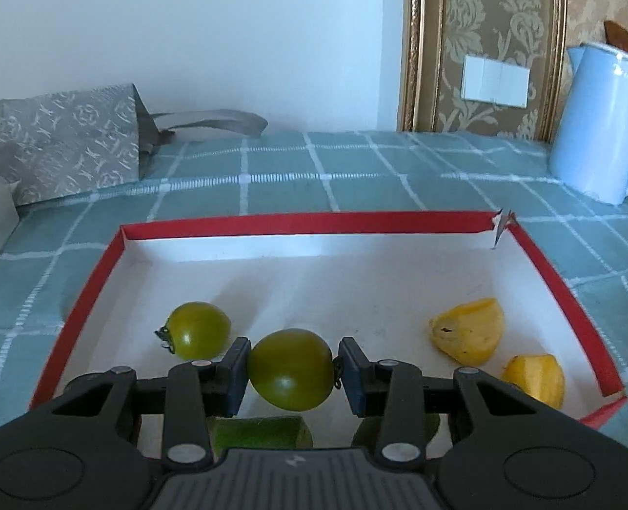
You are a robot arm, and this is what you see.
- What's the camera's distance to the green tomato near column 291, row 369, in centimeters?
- 13 cm
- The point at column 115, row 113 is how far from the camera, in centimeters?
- 35 cm
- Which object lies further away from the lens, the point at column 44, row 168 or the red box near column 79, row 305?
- The point at column 44, row 168
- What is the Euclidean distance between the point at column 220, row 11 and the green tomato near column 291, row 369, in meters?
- 0.66 m
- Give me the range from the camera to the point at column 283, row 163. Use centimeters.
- 44 cm
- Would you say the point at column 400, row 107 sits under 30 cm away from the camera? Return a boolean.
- False
